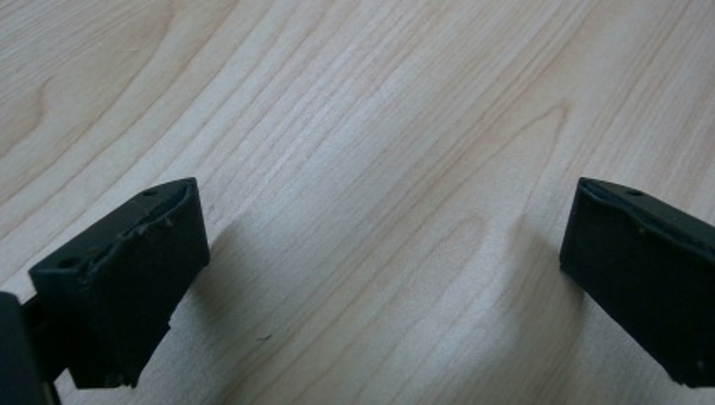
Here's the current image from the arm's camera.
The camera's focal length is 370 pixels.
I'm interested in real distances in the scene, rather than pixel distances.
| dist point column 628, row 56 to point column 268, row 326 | 14.2cm |
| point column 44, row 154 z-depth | 10.7cm |
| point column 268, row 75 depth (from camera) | 11.9cm |
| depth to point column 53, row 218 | 10.0cm |
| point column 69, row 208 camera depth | 10.1cm |
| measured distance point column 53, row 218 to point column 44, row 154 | 2.2cm |
